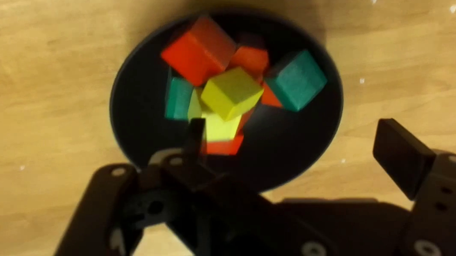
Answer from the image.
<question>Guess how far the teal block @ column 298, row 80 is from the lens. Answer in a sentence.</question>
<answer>The distance from the camera to the teal block @ column 298, row 80 is 23.5 centimetres.</answer>
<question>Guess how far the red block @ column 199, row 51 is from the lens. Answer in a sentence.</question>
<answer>The distance from the camera to the red block @ column 199, row 51 is 21.5 centimetres.</answer>
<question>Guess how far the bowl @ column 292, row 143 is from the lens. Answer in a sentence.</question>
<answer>The distance from the camera to the bowl @ column 292, row 143 is 28.1 centimetres.</answer>
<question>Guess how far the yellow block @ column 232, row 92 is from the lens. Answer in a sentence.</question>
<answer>The distance from the camera to the yellow block @ column 232, row 92 is 22.1 centimetres.</answer>
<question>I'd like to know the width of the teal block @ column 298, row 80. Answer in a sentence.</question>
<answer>The span of the teal block @ column 298, row 80 from edge to edge is 3.9 centimetres.</answer>
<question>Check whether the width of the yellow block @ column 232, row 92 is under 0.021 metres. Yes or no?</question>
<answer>no</answer>
